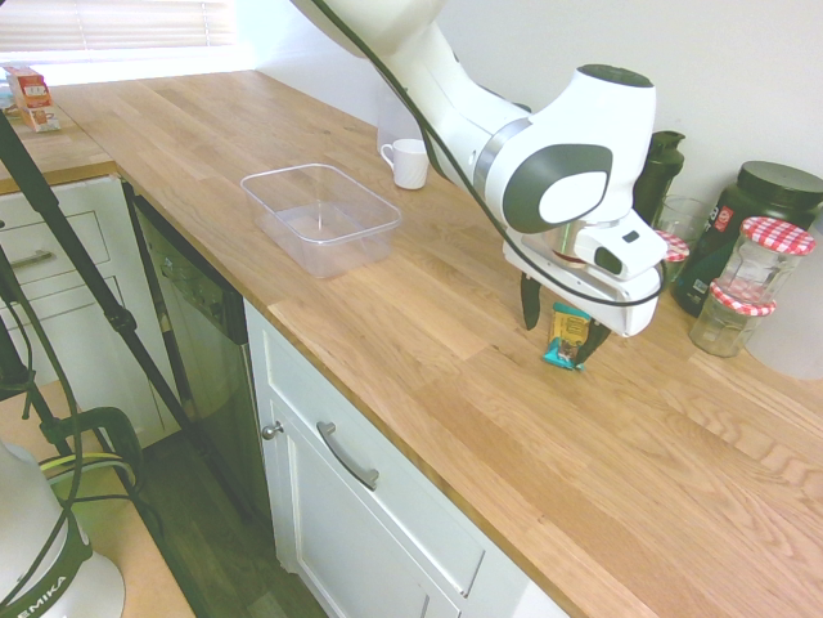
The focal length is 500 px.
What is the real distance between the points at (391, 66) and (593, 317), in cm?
35.1
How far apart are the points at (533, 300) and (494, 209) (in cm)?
23.9
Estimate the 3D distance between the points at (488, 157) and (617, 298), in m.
0.212
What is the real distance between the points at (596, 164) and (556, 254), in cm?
14.8
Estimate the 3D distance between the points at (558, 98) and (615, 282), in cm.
19.0
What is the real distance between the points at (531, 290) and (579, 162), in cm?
25.5
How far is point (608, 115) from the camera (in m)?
0.420
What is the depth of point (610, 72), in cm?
42.2
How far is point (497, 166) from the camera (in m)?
0.426
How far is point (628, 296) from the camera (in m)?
0.503
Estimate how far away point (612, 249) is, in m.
0.490
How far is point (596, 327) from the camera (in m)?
0.578
